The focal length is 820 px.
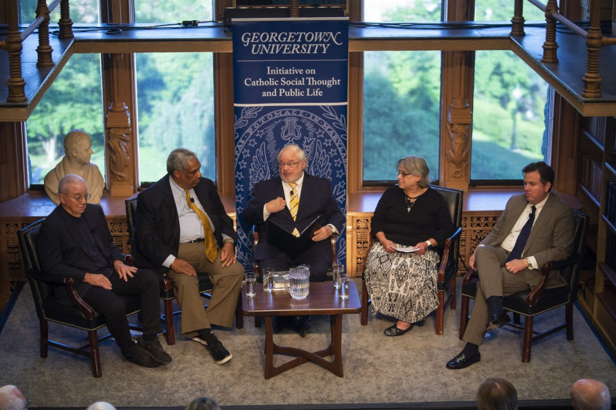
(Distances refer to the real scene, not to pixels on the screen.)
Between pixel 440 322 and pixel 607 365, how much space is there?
3.78ft

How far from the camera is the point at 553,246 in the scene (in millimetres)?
5570

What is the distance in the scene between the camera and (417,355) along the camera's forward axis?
5.56 meters

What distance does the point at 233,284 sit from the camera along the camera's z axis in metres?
5.73

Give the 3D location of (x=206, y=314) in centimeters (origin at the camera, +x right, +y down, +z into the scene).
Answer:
(-71, 76, 572)

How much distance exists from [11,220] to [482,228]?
3.92 meters

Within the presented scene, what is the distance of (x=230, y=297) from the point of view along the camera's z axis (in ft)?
18.9

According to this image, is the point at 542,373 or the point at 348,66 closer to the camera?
the point at 542,373

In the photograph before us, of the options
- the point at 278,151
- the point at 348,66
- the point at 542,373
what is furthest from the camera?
the point at 348,66

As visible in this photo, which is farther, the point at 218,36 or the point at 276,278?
the point at 218,36

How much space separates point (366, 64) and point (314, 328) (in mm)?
2753

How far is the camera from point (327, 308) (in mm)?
5047

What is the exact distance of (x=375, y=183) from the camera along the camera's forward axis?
25.5 ft

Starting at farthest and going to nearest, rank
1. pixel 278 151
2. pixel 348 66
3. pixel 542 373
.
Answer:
pixel 348 66
pixel 278 151
pixel 542 373

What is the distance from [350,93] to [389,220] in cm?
175

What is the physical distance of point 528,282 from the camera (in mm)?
5488

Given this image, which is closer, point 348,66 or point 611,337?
point 611,337

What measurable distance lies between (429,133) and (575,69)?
7.06ft

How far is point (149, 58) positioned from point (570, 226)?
13.3 feet

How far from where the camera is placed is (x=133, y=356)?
538 centimetres

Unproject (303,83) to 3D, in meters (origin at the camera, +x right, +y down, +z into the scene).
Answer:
(-0.03, -0.92, 6.18)

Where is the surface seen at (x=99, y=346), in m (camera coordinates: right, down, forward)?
(-1.45, 0.98, 5.68)

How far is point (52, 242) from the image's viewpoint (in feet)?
17.3
